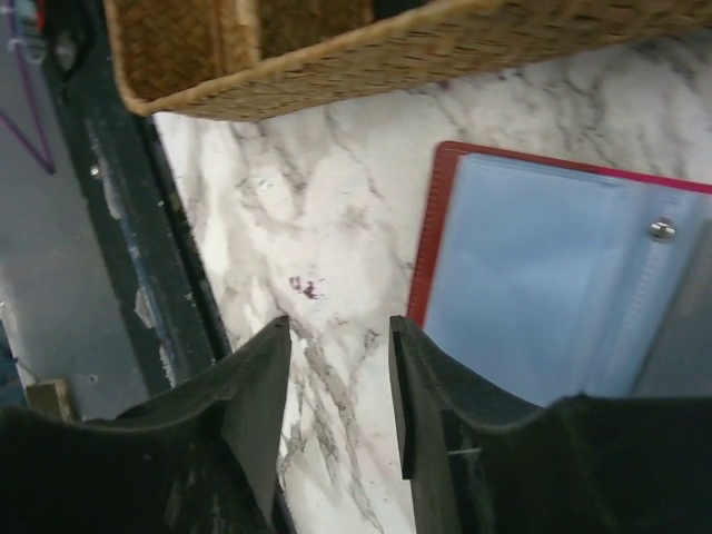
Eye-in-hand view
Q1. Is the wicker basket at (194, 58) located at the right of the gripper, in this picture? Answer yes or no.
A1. No

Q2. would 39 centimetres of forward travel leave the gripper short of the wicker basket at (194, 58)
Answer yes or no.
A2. No

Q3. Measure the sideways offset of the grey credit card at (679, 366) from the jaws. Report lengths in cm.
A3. right: 10.1

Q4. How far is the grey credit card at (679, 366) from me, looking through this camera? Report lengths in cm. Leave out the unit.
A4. 12.8

